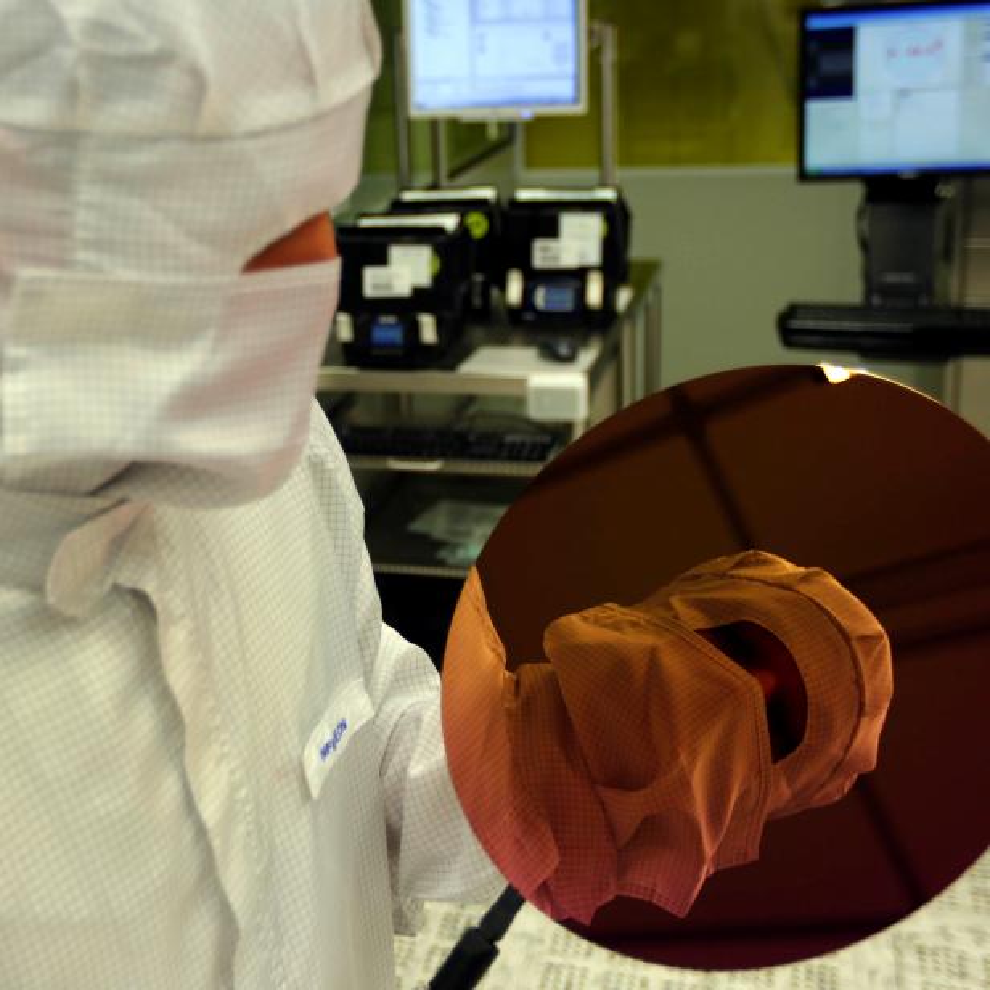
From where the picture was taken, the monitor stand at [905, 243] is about 362 cm away.
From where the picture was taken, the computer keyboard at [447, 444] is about 320 cm away.
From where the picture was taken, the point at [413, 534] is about 355 cm away.
